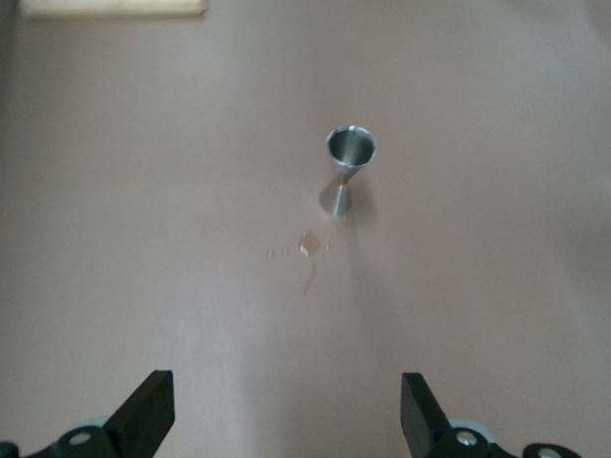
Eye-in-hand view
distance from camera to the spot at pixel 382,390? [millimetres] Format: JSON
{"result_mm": 398}
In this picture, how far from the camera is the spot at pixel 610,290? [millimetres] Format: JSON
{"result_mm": 461}
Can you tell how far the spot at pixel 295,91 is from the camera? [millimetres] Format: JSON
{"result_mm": 538}
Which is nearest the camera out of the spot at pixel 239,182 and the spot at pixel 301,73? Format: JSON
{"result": "spot at pixel 239,182"}
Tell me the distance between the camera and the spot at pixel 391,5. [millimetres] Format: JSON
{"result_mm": 622}
